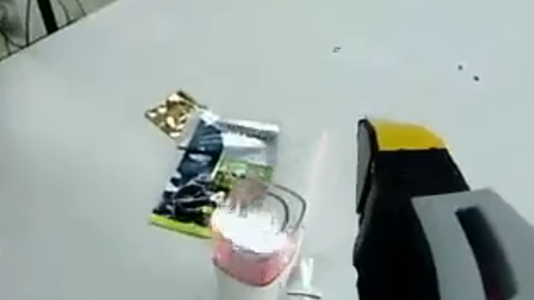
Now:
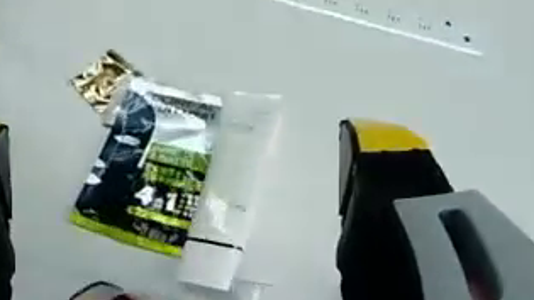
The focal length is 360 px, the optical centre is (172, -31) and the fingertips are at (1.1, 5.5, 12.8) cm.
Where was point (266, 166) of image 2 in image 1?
[317, 174]
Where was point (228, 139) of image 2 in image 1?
[285, 156]
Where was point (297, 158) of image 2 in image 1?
[342, 167]
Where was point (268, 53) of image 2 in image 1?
[314, 92]
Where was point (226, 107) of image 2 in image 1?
[282, 132]
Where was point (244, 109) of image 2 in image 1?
[298, 133]
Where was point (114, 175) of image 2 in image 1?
[189, 184]
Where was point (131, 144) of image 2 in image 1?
[203, 161]
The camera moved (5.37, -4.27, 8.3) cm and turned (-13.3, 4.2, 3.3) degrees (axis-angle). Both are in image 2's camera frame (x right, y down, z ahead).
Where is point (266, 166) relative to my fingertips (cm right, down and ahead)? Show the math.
Same point in image 1: (317, 174)
Lens distortion: too large to triangulate
Estimated depth ≈ 26.3 cm
Right of the camera ≈ 7.9 cm
Down from the camera ≈ 16.7 cm
From the fingertips = (right, down, depth) - fingertips = (7.9, 16.7, 26.3) - (1.1, 5.5, 12.8) = (6.8, 11.2, 13.5) cm
Would closing now pinch that exact spot? no
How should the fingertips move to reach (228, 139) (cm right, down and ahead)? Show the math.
Same point in image 1: (285, 156)
Lens distortion: too large to triangulate
Estimated depth ≈ 28.8 cm
Right of the camera ≈ 4.8 cm
Down from the camera ≈ 15.0 cm
From the fingertips = (right, down, depth) - fingertips = (4.8, 15.0, 28.8) - (1.1, 5.5, 12.8) = (3.7, 9.5, 16.0) cm
Would closing now pinch that exact spot? no
